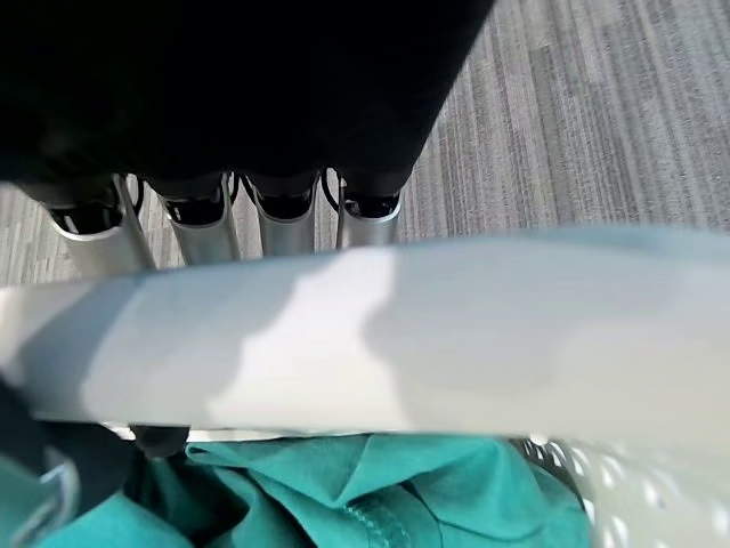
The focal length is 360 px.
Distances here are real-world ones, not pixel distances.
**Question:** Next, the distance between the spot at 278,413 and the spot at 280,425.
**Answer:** 0.007 metres

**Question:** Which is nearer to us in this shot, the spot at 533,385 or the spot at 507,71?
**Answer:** the spot at 533,385

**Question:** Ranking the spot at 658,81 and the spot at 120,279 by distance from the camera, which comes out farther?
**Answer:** the spot at 658,81

